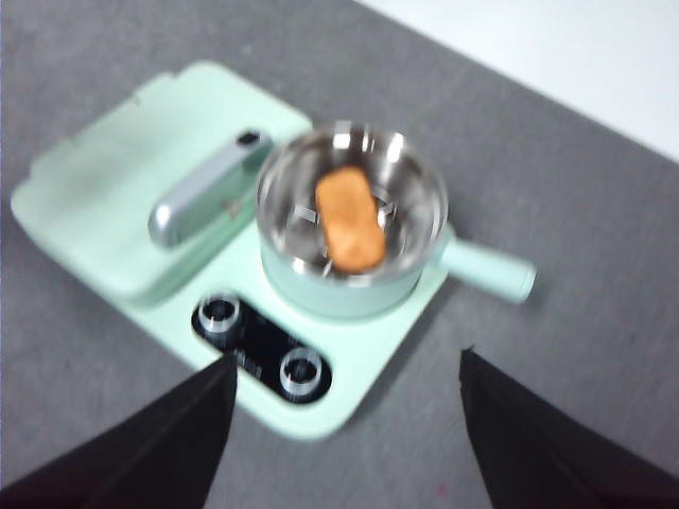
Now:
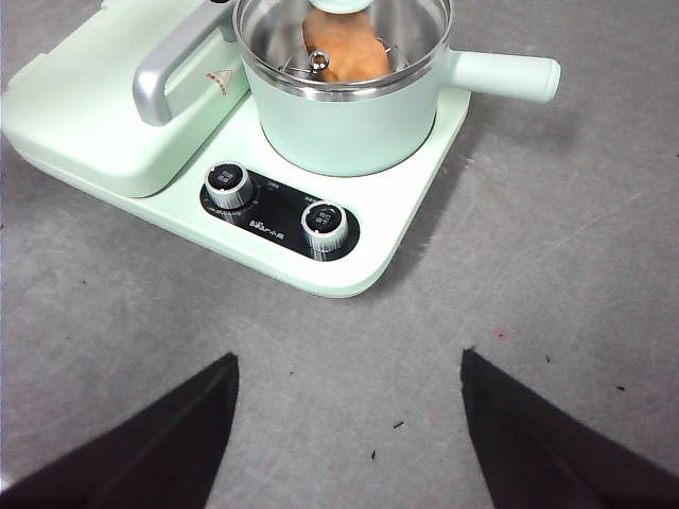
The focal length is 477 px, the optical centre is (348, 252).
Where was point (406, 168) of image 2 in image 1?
[385, 320]
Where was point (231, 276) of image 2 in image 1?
hidden
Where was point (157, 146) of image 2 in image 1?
[161, 269]
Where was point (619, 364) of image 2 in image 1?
out of view
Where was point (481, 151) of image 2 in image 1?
[457, 298]
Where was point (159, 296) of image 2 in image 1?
[136, 394]
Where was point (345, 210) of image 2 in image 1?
[322, 358]
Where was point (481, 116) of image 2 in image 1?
hidden
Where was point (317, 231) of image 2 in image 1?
[293, 379]
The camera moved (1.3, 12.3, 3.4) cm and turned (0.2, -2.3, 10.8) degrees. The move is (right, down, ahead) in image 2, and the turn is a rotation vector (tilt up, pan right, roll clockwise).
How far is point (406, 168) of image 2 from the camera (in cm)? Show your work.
Same point in image 1: (385, 320)
Lens distortion: small
Corrected for the turn = (385, 320) rotated by (-0.2, 2.3, -10.8) degrees = (417, 312)
Parallax in y = 312 − 168 = 144 px
Pixels from centre = 312 − 252 = 60 px
Depth = (focal length × move down − pixels from centre × move ahead) ÷ parallax = (477 × 12.3 − 60 × 3.4) ÷ 144 = (5867.1 − 204) ÷ 144 = 5663.1 ÷ 144 = 39.3 cm
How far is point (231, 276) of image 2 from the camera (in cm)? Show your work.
Same point in image 1: hidden, so can't triangulate
Depth ≈ 40.9 cm
